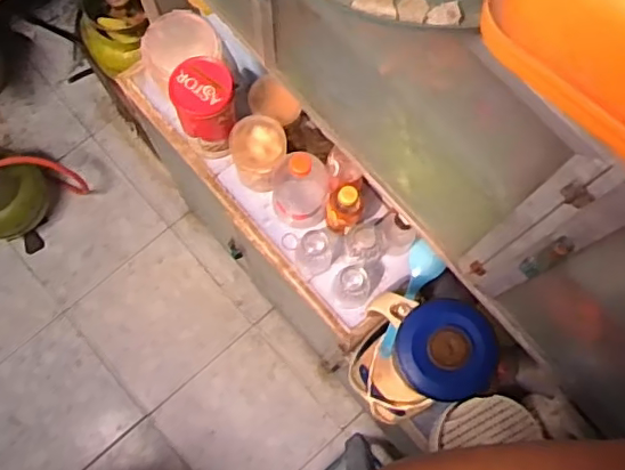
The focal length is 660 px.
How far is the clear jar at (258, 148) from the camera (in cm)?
111.9
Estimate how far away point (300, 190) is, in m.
1.03
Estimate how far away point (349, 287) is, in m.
1.04
